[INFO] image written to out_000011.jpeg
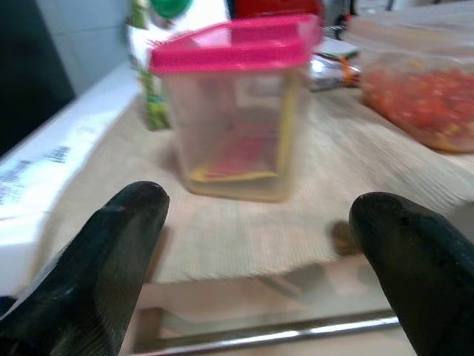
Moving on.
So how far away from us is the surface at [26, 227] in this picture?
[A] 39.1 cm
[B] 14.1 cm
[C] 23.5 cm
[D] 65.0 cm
[B] 14.1 cm
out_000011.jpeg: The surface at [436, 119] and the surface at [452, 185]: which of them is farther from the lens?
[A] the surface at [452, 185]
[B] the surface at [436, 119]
[B] the surface at [436, 119]
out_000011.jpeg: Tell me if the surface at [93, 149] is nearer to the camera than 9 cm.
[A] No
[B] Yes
[A] No
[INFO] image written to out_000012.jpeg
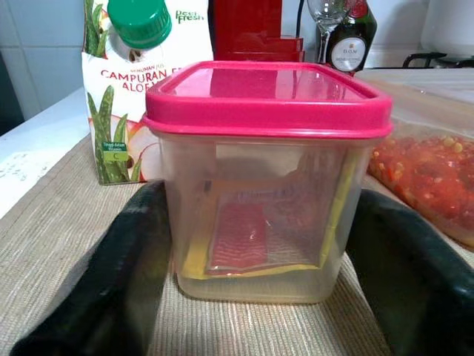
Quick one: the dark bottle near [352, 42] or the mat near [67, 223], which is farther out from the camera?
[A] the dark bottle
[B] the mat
[A] the dark bottle
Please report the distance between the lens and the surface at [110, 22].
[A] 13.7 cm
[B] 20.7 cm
[A] 13.7 cm
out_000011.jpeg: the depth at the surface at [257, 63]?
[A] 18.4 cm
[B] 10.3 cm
[B] 10.3 cm
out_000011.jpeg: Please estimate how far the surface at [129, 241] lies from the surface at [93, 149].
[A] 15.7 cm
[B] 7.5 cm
[A] 15.7 cm
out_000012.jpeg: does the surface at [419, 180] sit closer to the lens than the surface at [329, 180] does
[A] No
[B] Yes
[A] No
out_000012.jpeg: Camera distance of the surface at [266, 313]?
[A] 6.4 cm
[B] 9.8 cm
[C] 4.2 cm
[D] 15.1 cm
[B] 9.8 cm
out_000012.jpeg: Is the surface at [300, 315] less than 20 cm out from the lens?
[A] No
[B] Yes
[B] Yes
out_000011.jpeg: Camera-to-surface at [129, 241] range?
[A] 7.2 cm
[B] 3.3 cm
[A] 7.2 cm
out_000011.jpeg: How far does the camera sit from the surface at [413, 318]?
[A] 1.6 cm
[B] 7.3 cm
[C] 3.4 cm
[B] 7.3 cm
